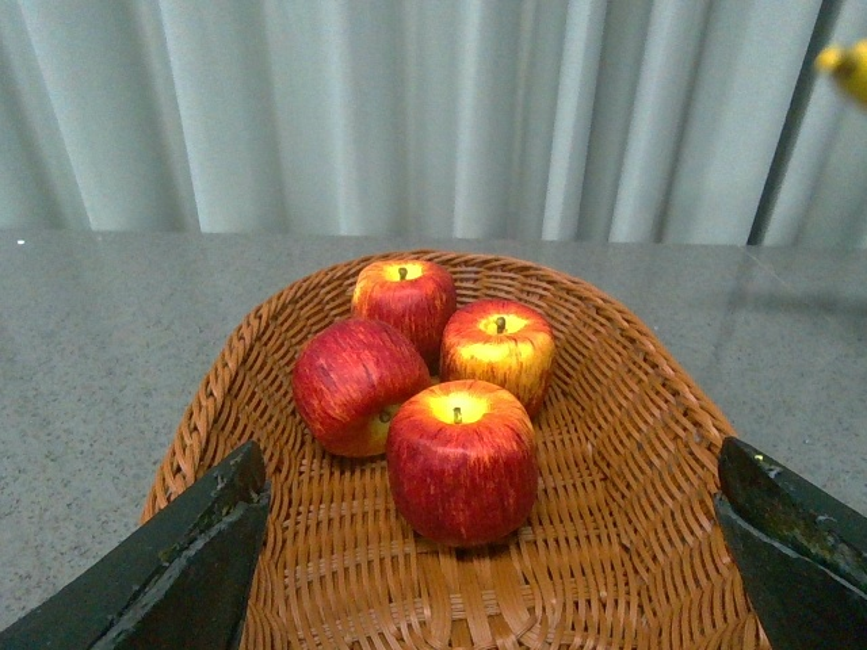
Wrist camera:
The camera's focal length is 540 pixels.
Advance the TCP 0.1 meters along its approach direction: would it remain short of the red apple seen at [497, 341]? Yes.
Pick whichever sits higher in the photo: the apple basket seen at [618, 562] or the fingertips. The fingertips.
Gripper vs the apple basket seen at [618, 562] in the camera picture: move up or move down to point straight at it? down
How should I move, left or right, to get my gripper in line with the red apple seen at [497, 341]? right
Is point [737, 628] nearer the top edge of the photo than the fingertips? No.
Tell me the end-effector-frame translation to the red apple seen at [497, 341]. Right: 0.026 meters, then down: 0.079 meters, then forward: 0.170 meters.
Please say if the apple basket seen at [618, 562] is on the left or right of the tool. right
